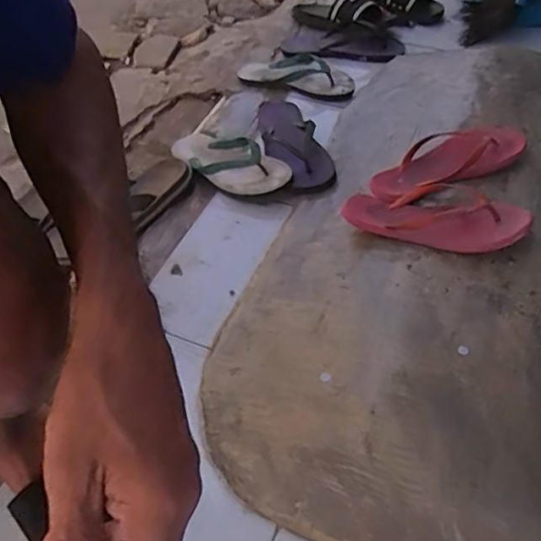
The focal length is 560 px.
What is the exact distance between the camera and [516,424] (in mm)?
575

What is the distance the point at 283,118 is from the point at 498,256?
530 mm

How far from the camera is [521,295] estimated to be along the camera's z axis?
2.276 feet

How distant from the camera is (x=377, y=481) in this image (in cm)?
56.1

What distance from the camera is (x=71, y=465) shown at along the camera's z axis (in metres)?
0.23

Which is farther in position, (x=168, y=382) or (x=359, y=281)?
(x=359, y=281)

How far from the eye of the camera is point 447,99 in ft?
3.35

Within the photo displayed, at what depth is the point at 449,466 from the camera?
21.81 inches

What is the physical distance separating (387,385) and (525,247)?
283 millimetres

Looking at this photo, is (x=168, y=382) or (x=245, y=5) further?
(x=245, y=5)

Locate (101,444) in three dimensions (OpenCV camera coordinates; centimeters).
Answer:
(-6.9, 7.1, 23.1)

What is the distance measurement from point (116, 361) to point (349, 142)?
2.778ft

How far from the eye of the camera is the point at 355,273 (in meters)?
0.76

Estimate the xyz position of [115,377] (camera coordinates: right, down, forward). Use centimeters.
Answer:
(-6.7, 4.6, 24.4)

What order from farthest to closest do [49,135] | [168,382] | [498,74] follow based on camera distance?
[498,74] → [49,135] → [168,382]

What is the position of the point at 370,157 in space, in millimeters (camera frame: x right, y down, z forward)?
(172, -196, 960)

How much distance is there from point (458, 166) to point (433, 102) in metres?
0.23

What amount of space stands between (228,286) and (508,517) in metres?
0.46

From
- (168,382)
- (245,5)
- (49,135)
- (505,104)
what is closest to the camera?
(168,382)

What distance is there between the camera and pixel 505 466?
551 mm

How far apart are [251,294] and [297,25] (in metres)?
0.87

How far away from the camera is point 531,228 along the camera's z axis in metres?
0.74

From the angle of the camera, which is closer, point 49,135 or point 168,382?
point 168,382
